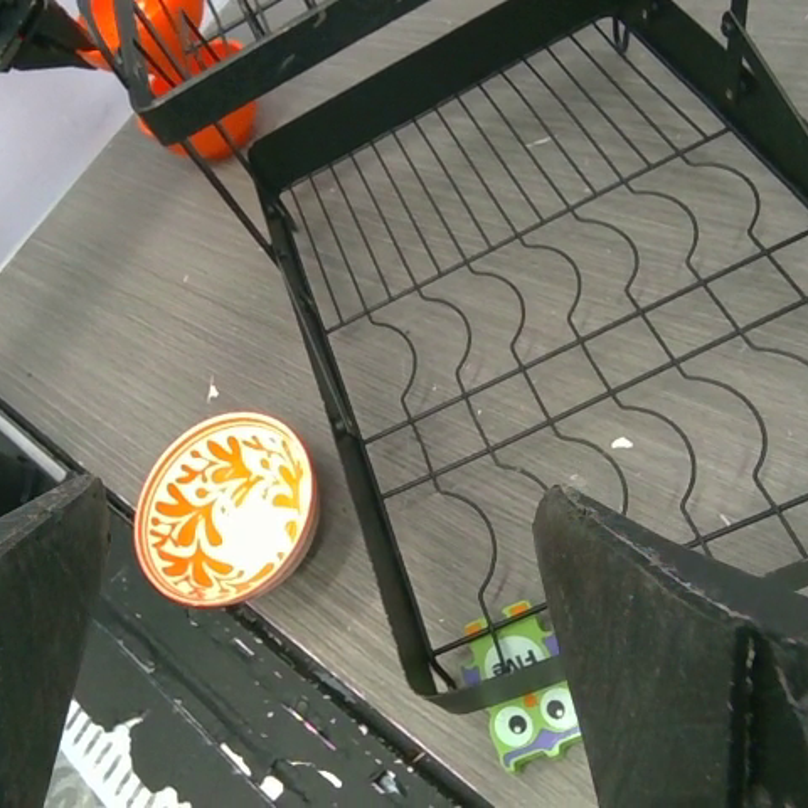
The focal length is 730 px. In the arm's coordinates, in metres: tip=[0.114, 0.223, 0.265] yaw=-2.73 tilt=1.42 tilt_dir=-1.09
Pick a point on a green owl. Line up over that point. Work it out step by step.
Green owl: pixel (534, 728)
Spot straight below the gripper: (515, 674)
Gap right in the picture ~ -0.001 m
Gap up in the picture ~ -0.017 m
Picture right, in the arm's axes = (cos(yaw), sin(yaw)) = (cos(-2.73), sin(-2.73)) = (-0.916, -0.400)
Picture up, in the arm's axes = (-sin(yaw), cos(yaw)) = (0.400, -0.916)
Move = gap right * picture right + gap up * picture up = -0.001 * (-0.916, -0.400) + (-0.017) * (0.400, -0.916) = (-0.006, 0.016) m
Goal = tip + move = (0.114, 0.223) + (-0.006, 0.016) = (0.108, 0.239) m
Distance to move = sqrt((-0.006)**2 + 0.016**2) = 0.017 m
Lined up already (within 0.02 m)? 0.017 < 0.02, so yes
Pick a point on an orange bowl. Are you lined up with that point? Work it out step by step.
Orange bowl: pixel (226, 509)
Spot straight below the gripper: (515, 674)
Gap right in the picture ~ -0.172 m
Gap up in the picture ~ 0.120 m
Picture right, in the arm's axes = (cos(yaw), sin(yaw)) = (cos(-2.73), sin(-2.73)) = (-0.916, -0.400)
Picture up, in the arm's axes = (-sin(yaw), cos(yaw)) = (0.400, -0.916)
Move = gap right * picture right + gap up * picture up = -0.172 * (-0.916, -0.400) + 0.120 * (0.400, -0.916) = (0.206, -0.041) m
Goal = tip + move = (0.114, 0.223) + (0.206, -0.041) = (0.320, 0.182) m
Distance to move = sqrt(0.206**2 + (-0.041)**2) = 0.210 m
Lined up (within 0.02 m)? 0.210 >= 0.02, so no
